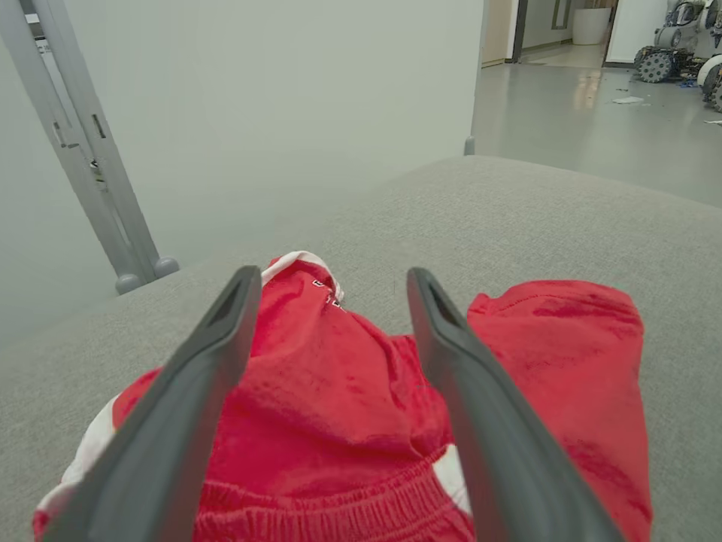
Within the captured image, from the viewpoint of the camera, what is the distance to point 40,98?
0.43 m

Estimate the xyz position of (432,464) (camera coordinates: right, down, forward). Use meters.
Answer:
(0.029, 0.080, 0.157)

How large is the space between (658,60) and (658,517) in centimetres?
371.7

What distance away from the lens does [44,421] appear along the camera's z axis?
218 mm

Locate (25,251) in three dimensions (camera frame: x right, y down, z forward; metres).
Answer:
(-0.503, -0.028, 0.487)

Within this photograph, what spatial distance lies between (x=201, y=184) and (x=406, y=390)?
585mm

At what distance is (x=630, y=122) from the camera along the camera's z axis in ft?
6.92

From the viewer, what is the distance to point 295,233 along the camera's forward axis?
419 mm

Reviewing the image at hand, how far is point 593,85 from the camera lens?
2.86 meters

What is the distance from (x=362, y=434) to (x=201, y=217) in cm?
59.9

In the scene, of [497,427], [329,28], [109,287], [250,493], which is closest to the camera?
[497,427]

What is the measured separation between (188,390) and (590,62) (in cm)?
457.4

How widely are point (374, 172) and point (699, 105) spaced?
2558 mm

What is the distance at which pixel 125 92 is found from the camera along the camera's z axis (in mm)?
501

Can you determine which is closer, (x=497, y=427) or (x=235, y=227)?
(x=497, y=427)

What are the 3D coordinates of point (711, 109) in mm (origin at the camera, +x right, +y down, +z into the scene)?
(2059, -948, 2228)

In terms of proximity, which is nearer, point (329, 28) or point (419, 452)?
point (419, 452)

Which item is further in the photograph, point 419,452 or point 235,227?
point 235,227

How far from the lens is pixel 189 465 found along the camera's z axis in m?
0.06

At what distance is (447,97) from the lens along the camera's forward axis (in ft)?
3.29

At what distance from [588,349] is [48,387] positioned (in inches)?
14.72

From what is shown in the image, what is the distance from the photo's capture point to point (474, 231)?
15.99 inches

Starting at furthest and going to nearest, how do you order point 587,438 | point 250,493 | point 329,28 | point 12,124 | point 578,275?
point 329,28
point 12,124
point 578,275
point 587,438
point 250,493
